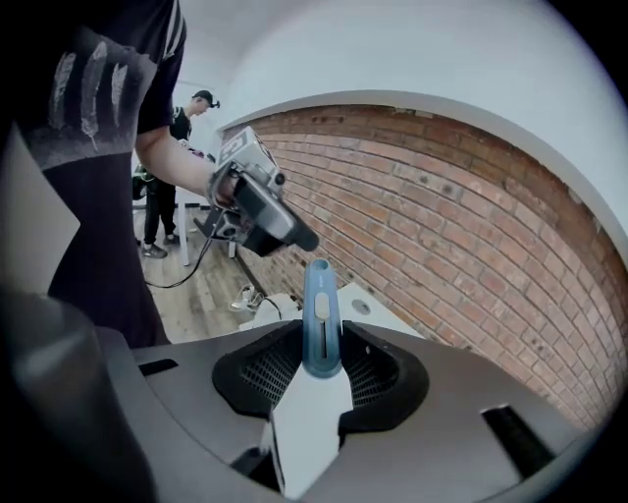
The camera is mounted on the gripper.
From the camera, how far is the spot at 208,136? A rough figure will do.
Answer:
Around 1.70 meters.
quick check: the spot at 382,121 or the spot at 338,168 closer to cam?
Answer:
The spot at 382,121.
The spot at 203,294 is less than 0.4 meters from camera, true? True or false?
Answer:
False.
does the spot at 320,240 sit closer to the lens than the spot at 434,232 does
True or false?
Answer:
False.
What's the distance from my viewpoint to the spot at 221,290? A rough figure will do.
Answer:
Around 1.13 meters.
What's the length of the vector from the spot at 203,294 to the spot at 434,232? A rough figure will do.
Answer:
Around 1.53 meters.
